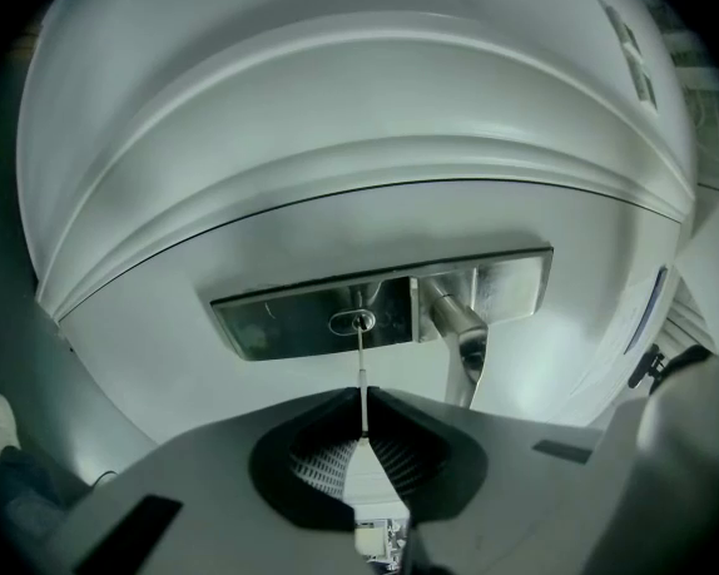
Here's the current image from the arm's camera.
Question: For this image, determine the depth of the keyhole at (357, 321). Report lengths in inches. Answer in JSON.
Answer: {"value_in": 6.0}

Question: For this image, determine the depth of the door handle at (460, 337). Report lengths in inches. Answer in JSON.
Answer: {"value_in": 4.4}

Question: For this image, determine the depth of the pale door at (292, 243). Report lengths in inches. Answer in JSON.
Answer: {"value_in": 5.3}

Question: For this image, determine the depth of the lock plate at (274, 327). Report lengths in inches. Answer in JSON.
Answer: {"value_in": 6.1}

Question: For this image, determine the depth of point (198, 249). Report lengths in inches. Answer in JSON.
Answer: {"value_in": 5.2}

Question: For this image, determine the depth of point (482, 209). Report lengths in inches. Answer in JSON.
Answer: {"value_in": 5.1}

